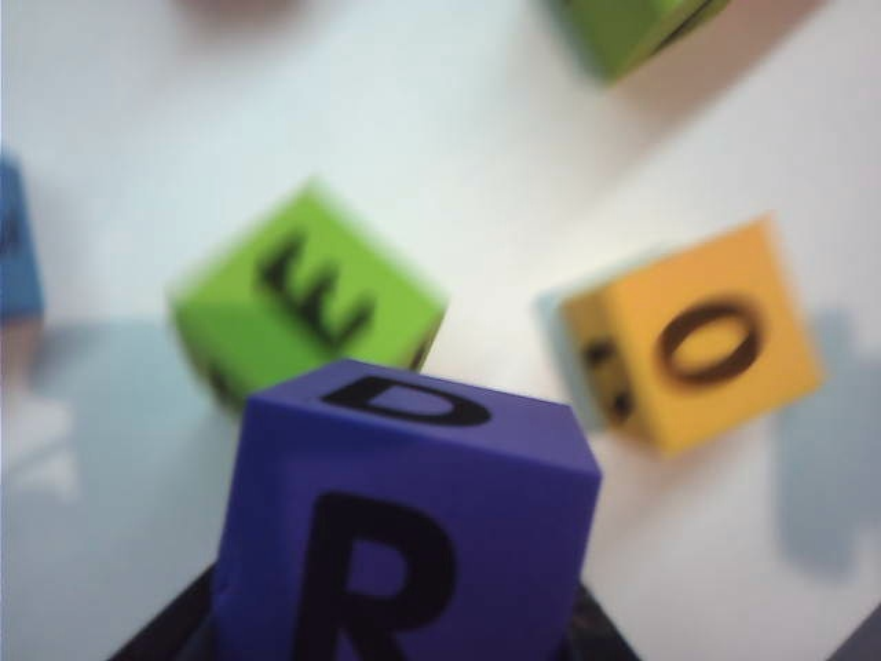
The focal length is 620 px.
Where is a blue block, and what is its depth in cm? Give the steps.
Position in the image: (19, 281)
Endpoints: (21, 182), (21, 316)
Span in pixels = 316 - 182 = 134 px
Actual span ≈ 4.4 cm
Depth = focal length * actual span / span in pixels = 620 * 4.4 / 134 = 20.4 cm
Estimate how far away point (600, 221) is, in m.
0.22
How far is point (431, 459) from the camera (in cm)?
8.4
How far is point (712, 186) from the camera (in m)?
0.22
